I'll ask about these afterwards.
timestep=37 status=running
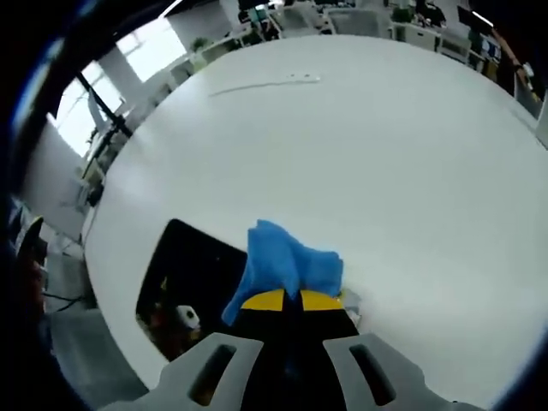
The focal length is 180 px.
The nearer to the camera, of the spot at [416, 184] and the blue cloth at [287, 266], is the blue cloth at [287, 266].
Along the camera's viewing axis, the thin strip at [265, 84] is 31.3 cm out.
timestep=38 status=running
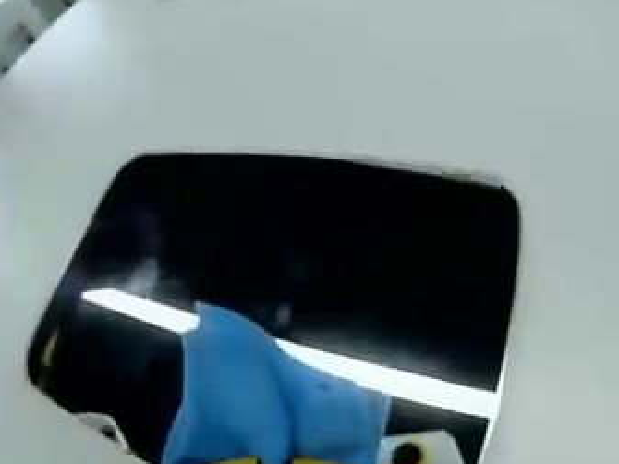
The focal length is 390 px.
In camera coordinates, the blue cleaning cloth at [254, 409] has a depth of 10.5 cm.
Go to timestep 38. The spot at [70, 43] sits 49.1 cm from the camera.
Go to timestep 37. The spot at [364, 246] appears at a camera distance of 13.4 cm.
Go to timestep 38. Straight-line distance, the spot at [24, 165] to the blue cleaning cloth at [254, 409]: 34.5 cm.
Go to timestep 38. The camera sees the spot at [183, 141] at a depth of 23.5 cm.
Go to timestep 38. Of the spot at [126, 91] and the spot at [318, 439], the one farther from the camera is the spot at [126, 91].
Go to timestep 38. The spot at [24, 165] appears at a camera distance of 30.1 cm.
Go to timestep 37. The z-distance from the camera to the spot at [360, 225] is 14.2 cm.
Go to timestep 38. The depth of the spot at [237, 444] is 10.0 cm.
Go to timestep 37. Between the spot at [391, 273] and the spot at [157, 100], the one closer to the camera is the spot at [391, 273].
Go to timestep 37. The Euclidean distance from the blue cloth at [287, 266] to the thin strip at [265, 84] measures 36.4 cm.
